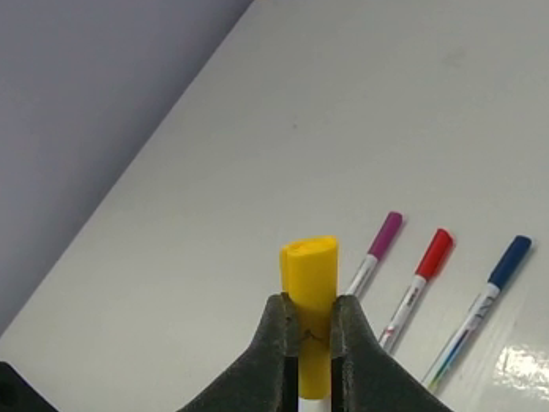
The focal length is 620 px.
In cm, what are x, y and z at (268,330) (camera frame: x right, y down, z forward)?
(-0.1, 2.4, 11.6)

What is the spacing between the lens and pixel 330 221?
0.54 meters

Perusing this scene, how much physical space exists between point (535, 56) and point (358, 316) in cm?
48.1

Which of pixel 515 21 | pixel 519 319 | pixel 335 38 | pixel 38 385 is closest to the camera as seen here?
pixel 519 319

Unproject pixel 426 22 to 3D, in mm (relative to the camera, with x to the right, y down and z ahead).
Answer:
(158, -189, 642)

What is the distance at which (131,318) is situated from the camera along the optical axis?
23.76 inches

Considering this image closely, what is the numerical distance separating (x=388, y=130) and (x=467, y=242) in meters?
0.16

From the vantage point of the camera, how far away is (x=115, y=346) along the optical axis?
0.59 metres

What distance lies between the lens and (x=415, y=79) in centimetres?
59.4

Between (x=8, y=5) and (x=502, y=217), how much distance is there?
1.864 ft

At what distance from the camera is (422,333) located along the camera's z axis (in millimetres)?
421

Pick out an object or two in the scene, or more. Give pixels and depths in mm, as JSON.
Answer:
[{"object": "cap", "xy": [311, 275], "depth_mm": 133}]

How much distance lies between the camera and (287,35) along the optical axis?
0.78 meters

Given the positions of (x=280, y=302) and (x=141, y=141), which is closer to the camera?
(x=280, y=302)

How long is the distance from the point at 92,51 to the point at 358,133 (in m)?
0.37

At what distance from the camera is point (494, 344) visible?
387 mm

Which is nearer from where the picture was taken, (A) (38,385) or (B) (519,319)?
(B) (519,319)

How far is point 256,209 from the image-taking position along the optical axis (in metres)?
0.60
